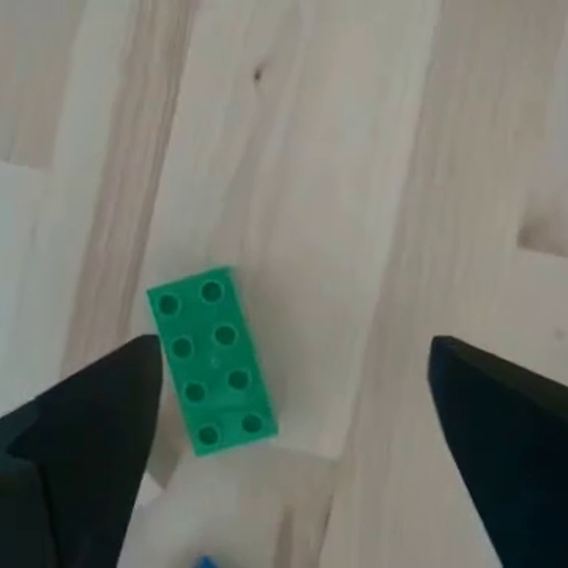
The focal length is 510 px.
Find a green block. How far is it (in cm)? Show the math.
Position in the image: (199, 316)
Edge pixels: (188, 276), (237, 445)
Span in pixels = √((237 − 188)² + (445 − 276)²) = 176 px
Real span ≈ 5.9 cm
Distance = focal length × real span / span in pixels = 510 × 5.9 / 176 = 17.1 cm
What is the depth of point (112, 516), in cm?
9.1
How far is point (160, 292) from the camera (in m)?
0.175
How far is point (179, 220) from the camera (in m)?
0.190
